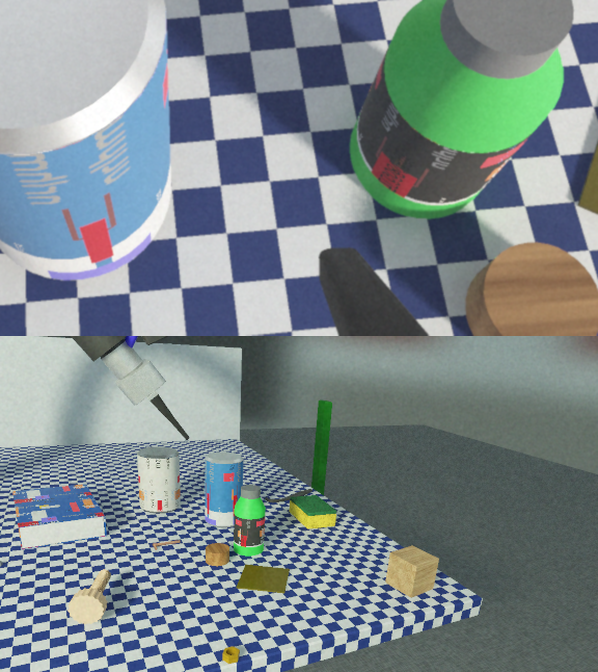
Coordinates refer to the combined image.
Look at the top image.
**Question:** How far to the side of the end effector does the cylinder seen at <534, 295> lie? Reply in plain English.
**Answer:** Relative to the jaws, the side-to-side position of the cylinder seen at <534, 295> is 12.2 centimeters right.

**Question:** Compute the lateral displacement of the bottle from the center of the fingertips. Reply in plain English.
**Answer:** I need to move sideways to line up with the bottle, and the move is 8.8 centimeters right.

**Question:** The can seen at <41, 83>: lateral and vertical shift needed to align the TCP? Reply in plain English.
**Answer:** To aim the arm at the can seen at <41, 83>, jog it 1.8 centimeters left and 1.5 centimeters up.

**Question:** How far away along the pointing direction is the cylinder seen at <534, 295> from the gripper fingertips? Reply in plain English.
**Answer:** In the gripper's forward direction, the gap from the tips to the cylinder seen at <534, 295> measures 13.2 centimeters.

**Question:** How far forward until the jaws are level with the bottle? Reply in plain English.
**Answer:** Counting only the direction the gripper points, the bottle is ahead of the jaw tips by 10.7 centimeters.

